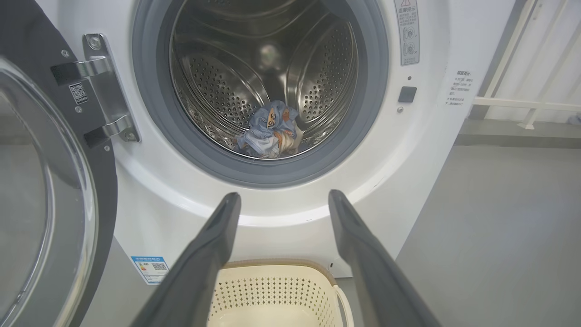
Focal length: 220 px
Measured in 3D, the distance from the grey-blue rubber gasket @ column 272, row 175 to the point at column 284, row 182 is 26 millimeters.
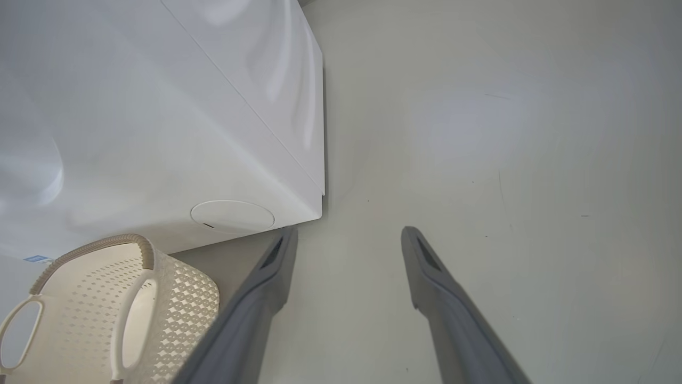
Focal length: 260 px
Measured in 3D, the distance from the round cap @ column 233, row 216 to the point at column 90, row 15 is 255 millimeters.
